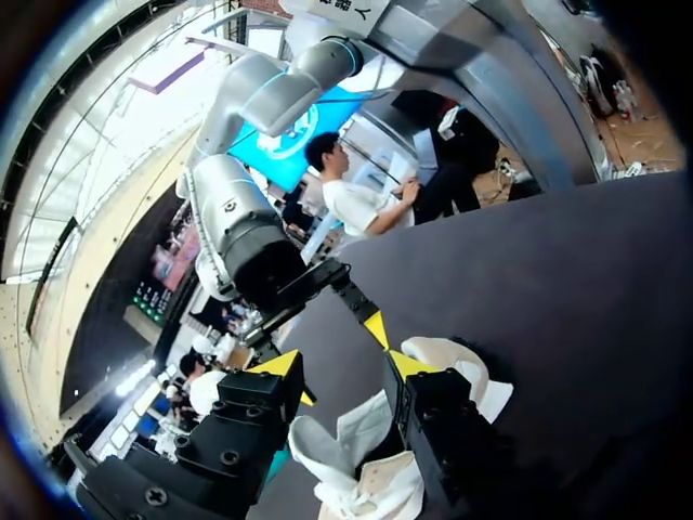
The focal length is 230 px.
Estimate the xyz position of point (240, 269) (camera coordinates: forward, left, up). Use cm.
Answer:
(17.1, 8.3, -0.3)

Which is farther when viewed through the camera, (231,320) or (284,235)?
(231,320)

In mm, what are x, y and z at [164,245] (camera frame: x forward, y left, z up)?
(4918, 5027, 556)

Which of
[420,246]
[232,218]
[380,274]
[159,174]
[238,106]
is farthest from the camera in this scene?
[159,174]

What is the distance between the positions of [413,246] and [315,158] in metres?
0.942

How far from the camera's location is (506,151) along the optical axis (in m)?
1.519

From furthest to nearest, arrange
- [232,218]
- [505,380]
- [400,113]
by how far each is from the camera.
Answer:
[400,113]
[232,218]
[505,380]

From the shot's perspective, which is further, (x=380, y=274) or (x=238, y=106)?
(x=380, y=274)

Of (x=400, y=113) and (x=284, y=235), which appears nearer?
(x=284, y=235)

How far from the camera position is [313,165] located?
123.6 centimetres

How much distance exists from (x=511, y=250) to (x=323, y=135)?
1.206 metres

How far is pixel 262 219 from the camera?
0.255m

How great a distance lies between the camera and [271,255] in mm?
185

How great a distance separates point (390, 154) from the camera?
238.1 centimetres

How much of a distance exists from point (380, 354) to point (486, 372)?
24.5 cm

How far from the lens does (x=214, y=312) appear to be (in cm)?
536.1

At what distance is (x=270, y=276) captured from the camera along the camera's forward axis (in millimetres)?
203

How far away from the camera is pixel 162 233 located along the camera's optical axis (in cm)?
487.3

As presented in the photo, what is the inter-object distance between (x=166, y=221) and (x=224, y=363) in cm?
537.6

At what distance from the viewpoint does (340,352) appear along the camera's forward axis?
514 millimetres

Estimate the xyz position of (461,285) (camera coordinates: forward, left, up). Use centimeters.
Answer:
(31.8, -18.0, -3.1)

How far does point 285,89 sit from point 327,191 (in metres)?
0.918

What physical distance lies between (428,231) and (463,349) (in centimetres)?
37.7
